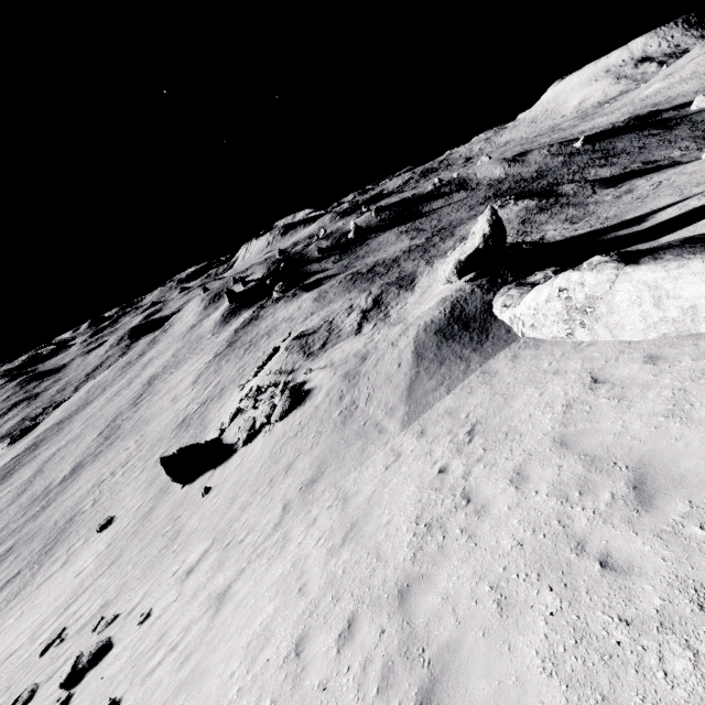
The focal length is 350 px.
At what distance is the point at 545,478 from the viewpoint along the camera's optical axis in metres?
6.37

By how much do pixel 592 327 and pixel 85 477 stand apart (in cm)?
5170

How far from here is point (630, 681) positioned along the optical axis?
3.38 m

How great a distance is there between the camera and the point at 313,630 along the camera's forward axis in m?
6.48

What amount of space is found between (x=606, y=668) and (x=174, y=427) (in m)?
40.5

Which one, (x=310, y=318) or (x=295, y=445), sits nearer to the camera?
(x=295, y=445)

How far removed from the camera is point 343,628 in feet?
20.0

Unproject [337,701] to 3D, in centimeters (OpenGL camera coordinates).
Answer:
(-21, -495, -500)

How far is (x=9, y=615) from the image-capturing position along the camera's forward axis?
23.0 meters

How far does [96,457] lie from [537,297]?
53.5 meters

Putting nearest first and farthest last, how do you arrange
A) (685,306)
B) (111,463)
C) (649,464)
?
(649,464) < (685,306) < (111,463)

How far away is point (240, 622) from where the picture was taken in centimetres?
802

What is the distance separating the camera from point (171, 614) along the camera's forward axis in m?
10.5

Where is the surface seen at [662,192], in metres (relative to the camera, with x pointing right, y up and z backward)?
(22.94, 11.86, -26.08)

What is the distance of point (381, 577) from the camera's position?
21.8 feet

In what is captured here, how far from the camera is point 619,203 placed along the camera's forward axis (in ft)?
100

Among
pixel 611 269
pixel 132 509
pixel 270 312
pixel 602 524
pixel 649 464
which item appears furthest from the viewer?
pixel 270 312

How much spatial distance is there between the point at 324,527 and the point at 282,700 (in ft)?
13.3

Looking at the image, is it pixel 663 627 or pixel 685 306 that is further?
pixel 685 306

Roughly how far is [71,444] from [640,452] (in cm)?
7566

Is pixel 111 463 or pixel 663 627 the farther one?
pixel 111 463

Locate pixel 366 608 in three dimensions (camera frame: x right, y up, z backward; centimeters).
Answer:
(24, -450, -619)

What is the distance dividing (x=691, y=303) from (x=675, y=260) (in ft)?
4.17
